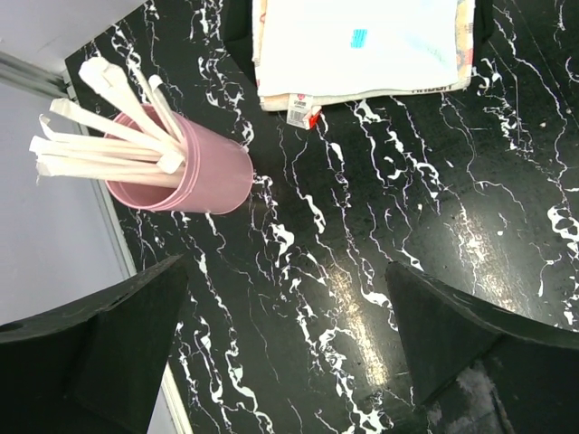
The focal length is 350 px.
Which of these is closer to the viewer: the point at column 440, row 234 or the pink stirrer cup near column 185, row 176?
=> the pink stirrer cup near column 185, row 176
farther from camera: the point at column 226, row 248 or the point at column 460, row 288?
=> the point at column 226, row 248
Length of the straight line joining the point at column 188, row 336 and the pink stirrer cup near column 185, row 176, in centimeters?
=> ~27.6cm
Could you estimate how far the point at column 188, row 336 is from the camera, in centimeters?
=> ~50.5cm
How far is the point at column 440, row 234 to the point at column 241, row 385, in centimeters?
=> ~32.9cm
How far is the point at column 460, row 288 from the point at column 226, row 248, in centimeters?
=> ~30.0cm
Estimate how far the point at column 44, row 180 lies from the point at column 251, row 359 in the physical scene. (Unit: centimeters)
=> ~40.4cm
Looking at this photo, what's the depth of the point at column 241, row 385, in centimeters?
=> ~48.2cm
